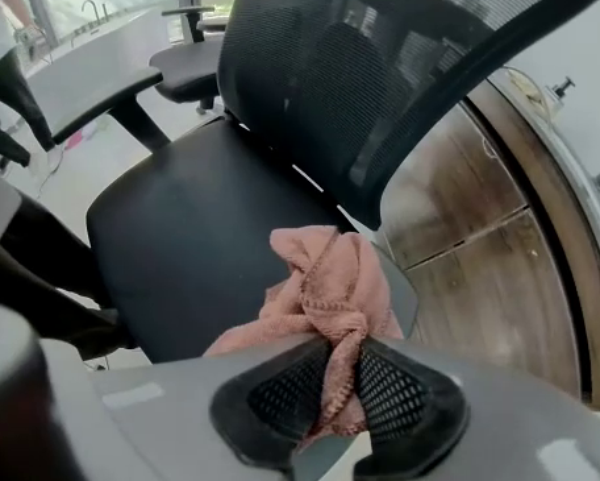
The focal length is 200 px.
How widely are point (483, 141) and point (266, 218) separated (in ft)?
1.431

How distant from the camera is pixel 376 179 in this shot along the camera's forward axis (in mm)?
246

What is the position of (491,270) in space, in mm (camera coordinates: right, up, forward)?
(349, -62, 260)

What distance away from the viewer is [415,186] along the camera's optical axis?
0.462 m

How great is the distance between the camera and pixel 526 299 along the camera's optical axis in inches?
7.38

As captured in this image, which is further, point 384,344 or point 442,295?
point 442,295

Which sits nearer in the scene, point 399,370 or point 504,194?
point 399,370

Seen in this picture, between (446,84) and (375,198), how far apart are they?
0.175m

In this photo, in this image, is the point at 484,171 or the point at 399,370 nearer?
the point at 399,370

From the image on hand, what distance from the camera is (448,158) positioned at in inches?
13.30

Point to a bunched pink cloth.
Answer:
(317, 285)

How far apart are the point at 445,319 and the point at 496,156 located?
15.49 inches

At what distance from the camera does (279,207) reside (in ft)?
1.251

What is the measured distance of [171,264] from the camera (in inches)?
12.88

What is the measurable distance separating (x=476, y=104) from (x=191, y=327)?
0.632 metres

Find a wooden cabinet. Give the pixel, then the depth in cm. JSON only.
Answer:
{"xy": [483, 252], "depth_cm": 27.6}

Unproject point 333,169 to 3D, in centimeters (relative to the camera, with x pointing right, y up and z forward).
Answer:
(4.9, 11.0, 29.3)

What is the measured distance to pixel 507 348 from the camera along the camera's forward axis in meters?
0.219

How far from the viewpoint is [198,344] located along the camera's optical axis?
278 mm
